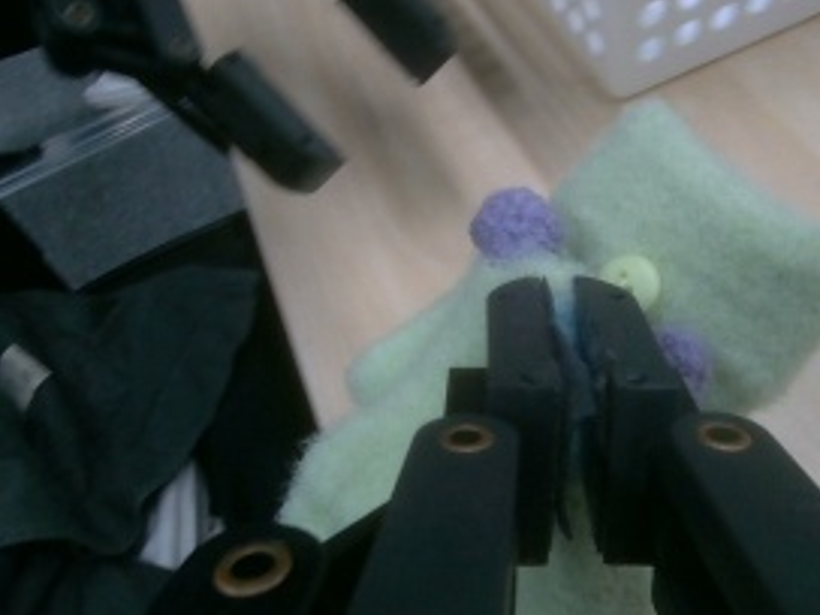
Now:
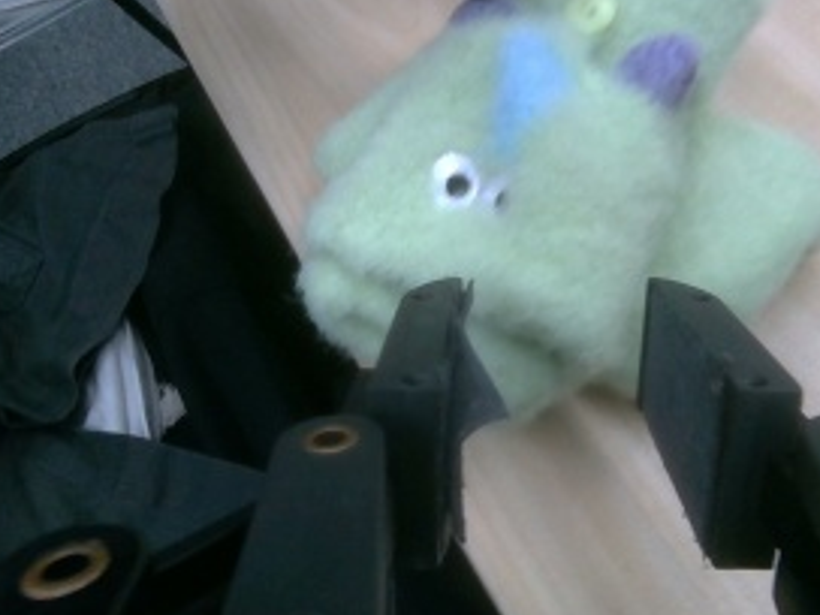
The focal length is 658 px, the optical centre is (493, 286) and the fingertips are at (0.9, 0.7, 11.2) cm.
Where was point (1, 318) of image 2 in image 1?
[88, 442]
